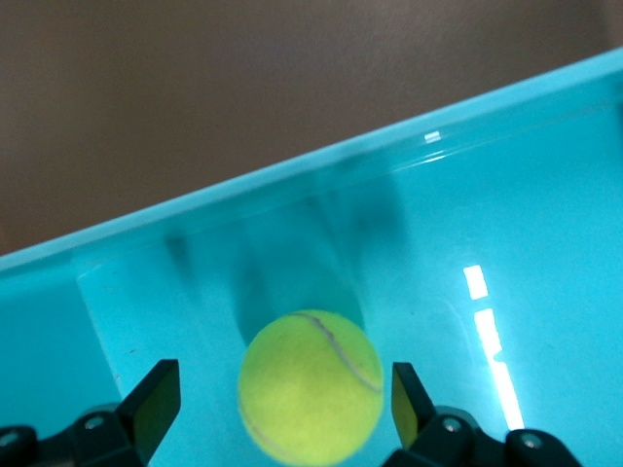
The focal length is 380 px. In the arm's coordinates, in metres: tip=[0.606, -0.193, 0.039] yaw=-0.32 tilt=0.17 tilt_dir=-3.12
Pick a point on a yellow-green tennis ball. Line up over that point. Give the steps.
Yellow-green tennis ball: at (310, 383)
Where the gripper would land: (289, 372)
Gap right in the picture ≈ 0.013 m
Gap up in the picture ≈ 0.009 m (as if seen from straight overhead; perspective puts the point's pixel below the landing spot)
Picture right, in the arm's axes = (cos(yaw), sin(yaw)) = (cos(-0.32), sin(-0.32)) = (0.949, -0.315)
Picture up, in the arm's axes = (-sin(yaw), cos(yaw)) = (0.315, 0.949)
Move = gap right × picture right + gap up × picture up = 0.013 × (0.949, -0.315) + 0.009 × (0.315, 0.949) = (0.015, 0.004) m
New position = tip + move = (0.606, -0.193) + (0.015, 0.004) = (0.621, -0.189) m
Length of the move = √(0.015² + 0.004²) = 0.016 m
Lined up before the move (within 0.02 m)? 0.016 < 0.02, so yes
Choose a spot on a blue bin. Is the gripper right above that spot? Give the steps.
Blue bin: at (459, 228)
Where the gripper would land: (289, 372)
Gap right in the picture ≈ 0.075 m
Gap up in the picture ≈ 0.059 m
Picture right, in the arm's axes = (cos(yaw), sin(yaw)) = (cos(-0.32), sin(-0.32)) = (0.949, -0.315)
Picture up, in the arm's axes = (-sin(yaw), cos(yaw)) = (0.315, 0.949)
Move = gap right × picture right + gap up × picture up = 0.075 × (0.949, -0.315) + 0.059 × (0.315, 0.949) = (0.090, 0.032) m
New position = tip + move = (0.606, -0.193) + (0.090, 0.032) = (0.696, -0.161) m
Length of the move = √(0.090² + 0.032²) = 0.096 m
Lined up (within 0.02 m)? 0.096 ≥ 0.02, so no
